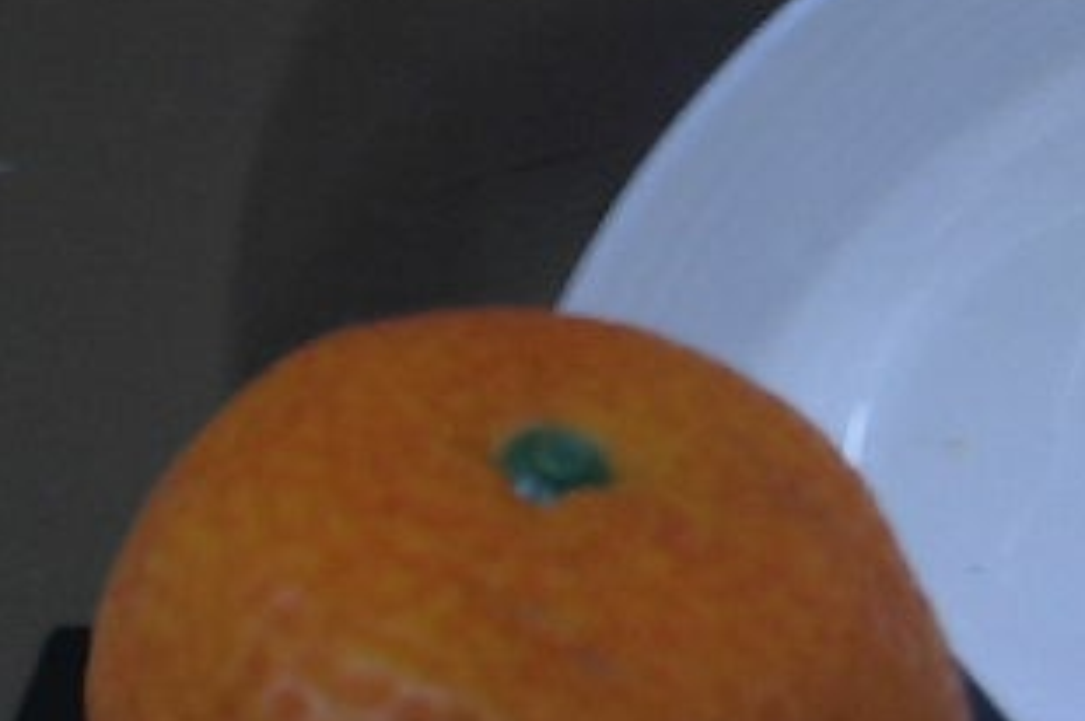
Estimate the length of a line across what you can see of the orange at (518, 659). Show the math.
Real size ≈ 7.1 cm
Endpoints: (92, 659), (950, 659)
Size in pixels = 950 - 92 = 858 px
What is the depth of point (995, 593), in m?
0.250
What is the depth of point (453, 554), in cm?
12.6
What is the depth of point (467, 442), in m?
0.134
